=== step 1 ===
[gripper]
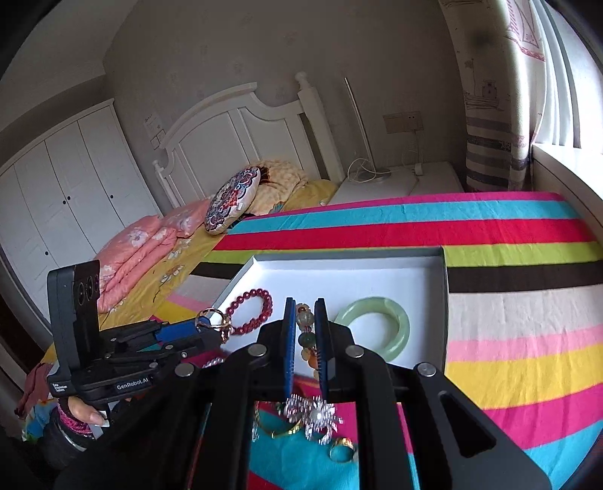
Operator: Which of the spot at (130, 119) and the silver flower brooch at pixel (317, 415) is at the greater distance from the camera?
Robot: spot at (130, 119)
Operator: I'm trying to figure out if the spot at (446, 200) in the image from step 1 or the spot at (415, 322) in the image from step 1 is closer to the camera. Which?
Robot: spot at (415, 322) in the image from step 1
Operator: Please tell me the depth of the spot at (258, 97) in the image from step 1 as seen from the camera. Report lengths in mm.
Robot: 1026
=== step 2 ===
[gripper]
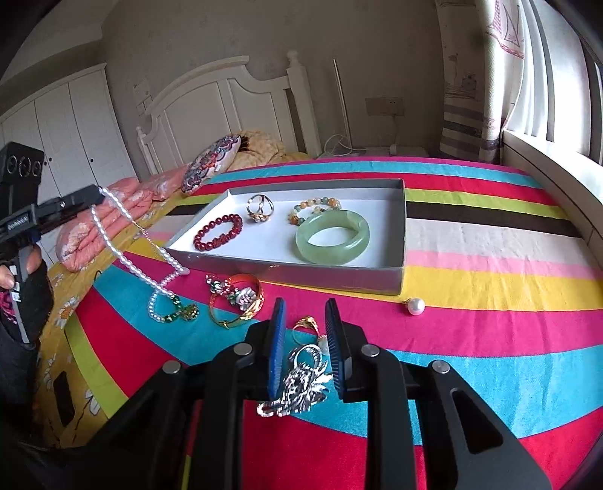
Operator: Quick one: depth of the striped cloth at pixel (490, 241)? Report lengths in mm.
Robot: 198
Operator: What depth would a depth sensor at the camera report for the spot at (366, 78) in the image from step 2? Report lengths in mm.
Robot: 831
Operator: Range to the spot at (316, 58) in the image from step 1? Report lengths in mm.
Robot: 796
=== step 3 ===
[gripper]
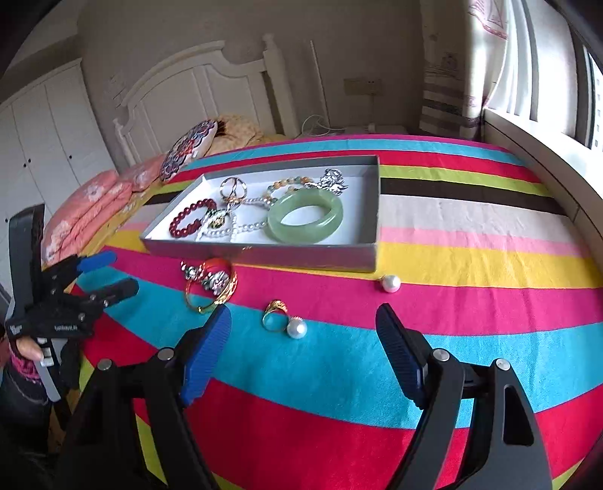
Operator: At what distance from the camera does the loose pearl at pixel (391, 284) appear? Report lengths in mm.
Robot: 161
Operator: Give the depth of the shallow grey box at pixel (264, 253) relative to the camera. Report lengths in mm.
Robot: 201
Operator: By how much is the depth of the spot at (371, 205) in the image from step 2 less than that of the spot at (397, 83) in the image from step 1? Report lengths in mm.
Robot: 450
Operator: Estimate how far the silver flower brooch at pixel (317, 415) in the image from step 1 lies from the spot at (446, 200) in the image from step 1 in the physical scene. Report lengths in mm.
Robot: 403
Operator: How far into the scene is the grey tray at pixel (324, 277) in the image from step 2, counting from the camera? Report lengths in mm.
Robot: 194
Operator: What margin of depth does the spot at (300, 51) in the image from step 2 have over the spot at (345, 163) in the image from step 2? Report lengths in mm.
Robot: 360
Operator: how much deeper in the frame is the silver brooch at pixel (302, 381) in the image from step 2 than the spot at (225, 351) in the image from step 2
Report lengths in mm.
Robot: 57
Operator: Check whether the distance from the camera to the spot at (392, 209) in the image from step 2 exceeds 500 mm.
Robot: No
